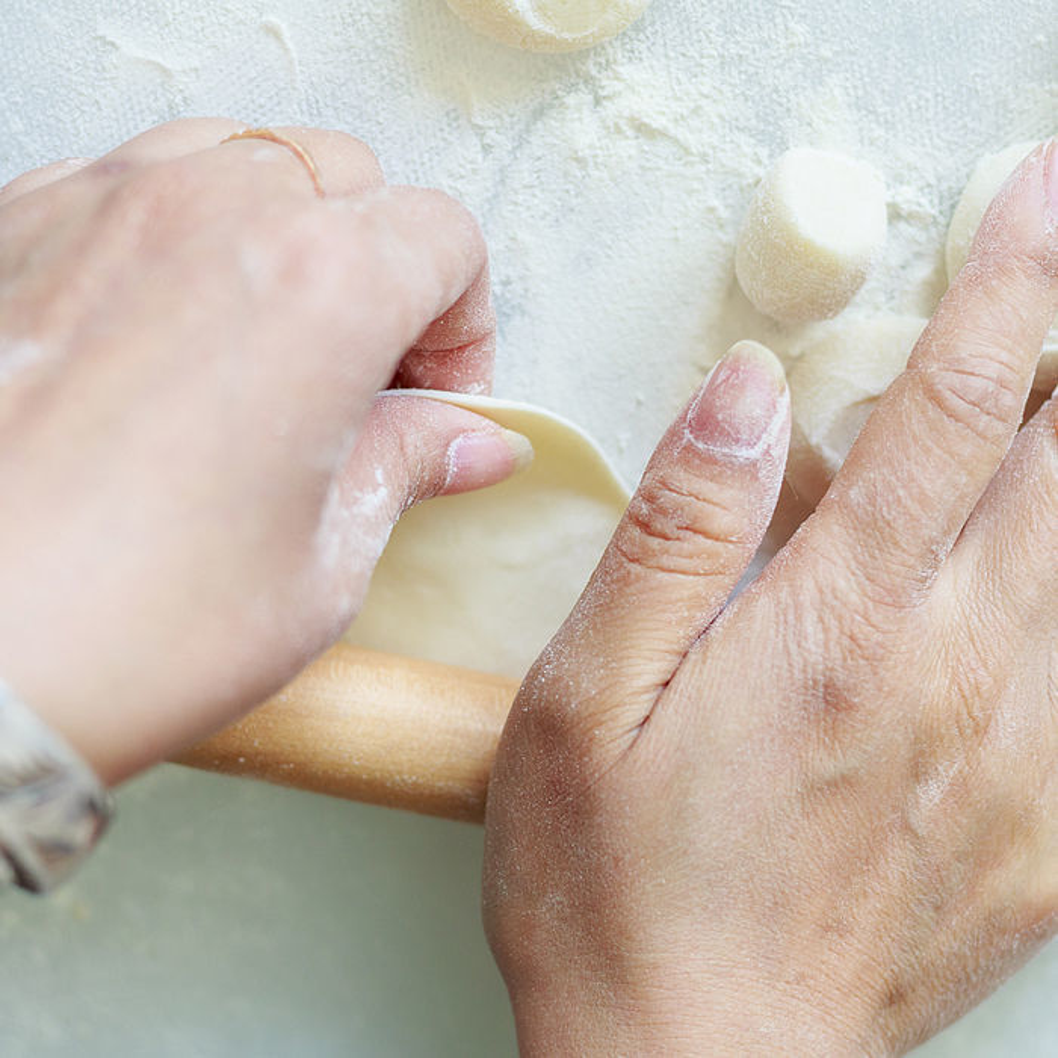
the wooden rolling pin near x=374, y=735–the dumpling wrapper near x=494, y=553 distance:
3.4 centimeters
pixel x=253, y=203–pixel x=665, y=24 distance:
9.5 centimeters
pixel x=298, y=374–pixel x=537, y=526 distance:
7.6 centimeters
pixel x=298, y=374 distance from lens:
19.1 centimeters
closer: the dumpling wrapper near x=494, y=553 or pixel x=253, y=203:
pixel x=253, y=203
